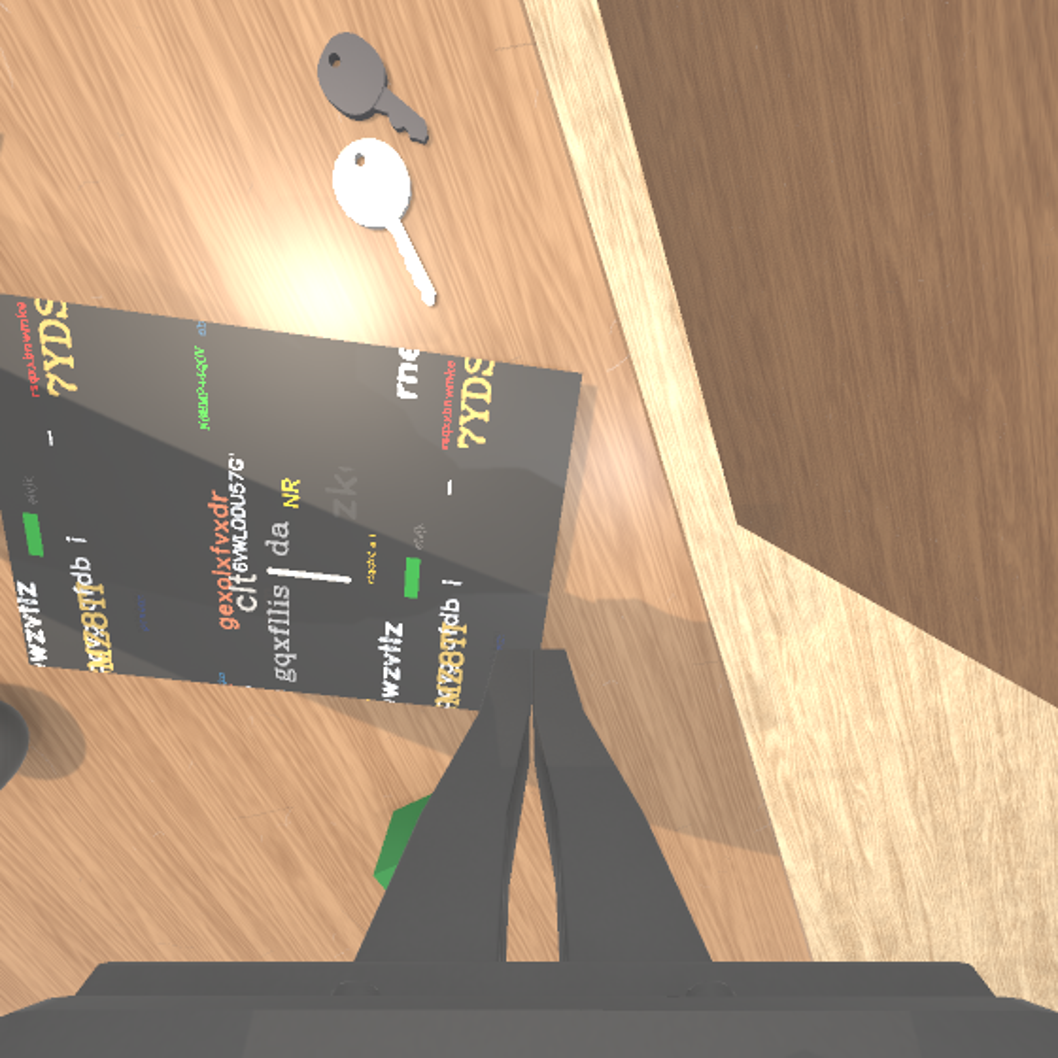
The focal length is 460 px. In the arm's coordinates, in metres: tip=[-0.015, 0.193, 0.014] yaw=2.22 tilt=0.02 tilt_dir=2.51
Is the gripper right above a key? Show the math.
Key: at (380, 199)
Going straight down, the gripper lands at: (528, 578)
Error right in the image ≈ -0.053 m
Error up in the image ≈ 0.140 m
Image right, in the arm's axes = (cos(yaw), sin(yaw)) = (cos(2.22), sin(2.22)) = (-0.605, 0.797)
Image up, in the arm's axes = (-sin(yaw), cos(yaw)) = (-0.797, -0.605)
Move = error right * image right + error up * image up = -0.053 * (-0.605, 0.797) + 0.140 * (-0.797, -0.605) = (-0.080, -0.127) m
Target = tip + move = (-0.015, 0.193) + (-0.080, -0.127) = (-0.095, 0.066) m
Distance to move = sqrt((-0.080)^2 + (-0.127)^2) = 0.150 m
Lined up (within 0.02 m)? 0.150 >= 0.02, so no
